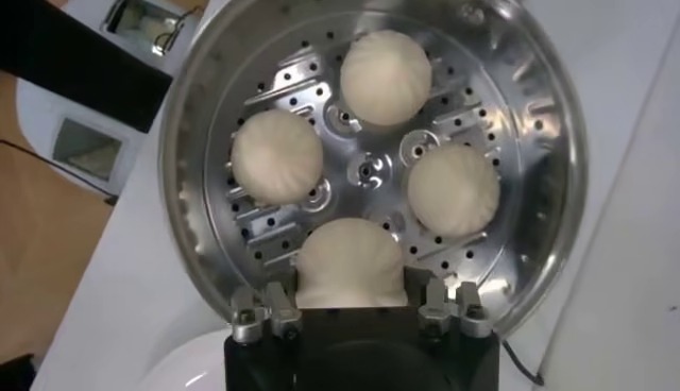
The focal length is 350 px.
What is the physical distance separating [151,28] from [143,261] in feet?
3.02

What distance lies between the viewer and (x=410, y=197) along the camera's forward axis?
0.30m

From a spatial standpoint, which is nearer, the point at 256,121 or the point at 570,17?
the point at 256,121

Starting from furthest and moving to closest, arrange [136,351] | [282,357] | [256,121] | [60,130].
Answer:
1. [60,130]
2. [136,351]
3. [256,121]
4. [282,357]

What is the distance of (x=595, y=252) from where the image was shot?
0.47m

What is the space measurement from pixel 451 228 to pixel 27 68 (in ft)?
2.92

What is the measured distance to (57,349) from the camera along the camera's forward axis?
43.5 cm

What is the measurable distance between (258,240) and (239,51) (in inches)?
6.17

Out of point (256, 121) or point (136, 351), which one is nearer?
point (256, 121)

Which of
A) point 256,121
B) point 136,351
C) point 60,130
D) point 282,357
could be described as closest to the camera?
point 282,357

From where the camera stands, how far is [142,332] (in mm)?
440

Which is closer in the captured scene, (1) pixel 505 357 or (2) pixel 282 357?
(2) pixel 282 357

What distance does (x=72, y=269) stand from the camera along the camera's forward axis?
1.20m

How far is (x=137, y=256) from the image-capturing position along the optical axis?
443 millimetres

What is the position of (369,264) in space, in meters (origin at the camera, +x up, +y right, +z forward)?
(-0.040, 0.017, 0.228)

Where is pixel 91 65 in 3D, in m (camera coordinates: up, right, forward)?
(0.306, -0.563, 0.778)

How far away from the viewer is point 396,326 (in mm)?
153

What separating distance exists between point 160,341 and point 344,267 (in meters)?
0.34

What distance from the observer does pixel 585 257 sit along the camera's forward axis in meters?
0.47

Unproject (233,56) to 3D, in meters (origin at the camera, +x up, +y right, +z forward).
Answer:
(0.115, -0.087, 0.278)

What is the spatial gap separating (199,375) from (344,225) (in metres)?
0.33

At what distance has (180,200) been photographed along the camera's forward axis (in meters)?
0.24

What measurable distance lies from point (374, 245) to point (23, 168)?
4.926 feet
